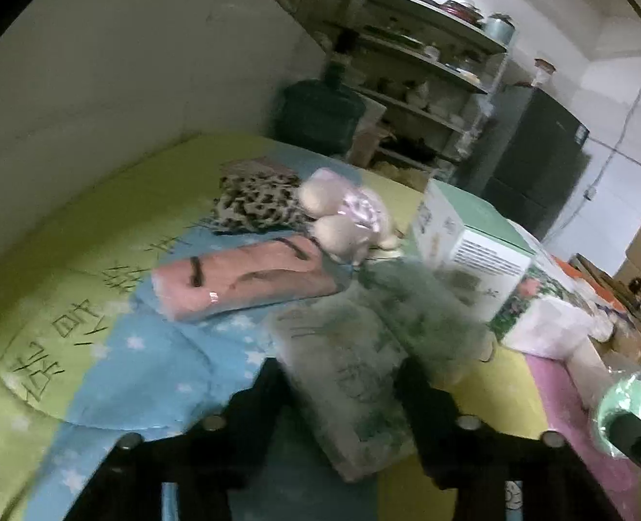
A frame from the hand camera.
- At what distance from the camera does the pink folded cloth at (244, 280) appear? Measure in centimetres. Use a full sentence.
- Looking through the camera, the pink folded cloth at (244, 280) is about 13.7 cm away.
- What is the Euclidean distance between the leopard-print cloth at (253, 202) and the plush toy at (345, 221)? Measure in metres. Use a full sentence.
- Going straight from the leopard-print cloth at (253, 202) to the plush toy at (345, 221) covers 0.062 m.
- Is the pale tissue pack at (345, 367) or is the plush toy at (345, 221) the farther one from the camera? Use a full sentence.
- When the pale tissue pack at (345, 367) and the plush toy at (345, 221) are compared by camera distance, the farther is the plush toy.
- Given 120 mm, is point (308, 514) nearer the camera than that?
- Yep
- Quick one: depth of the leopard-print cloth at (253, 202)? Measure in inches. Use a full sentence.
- Along the camera's viewing axis, the leopard-print cloth at (253, 202) is 7.4 in out.
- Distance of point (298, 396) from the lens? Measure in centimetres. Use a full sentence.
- The camera sees point (298, 396) at a depth of 10.3 cm.
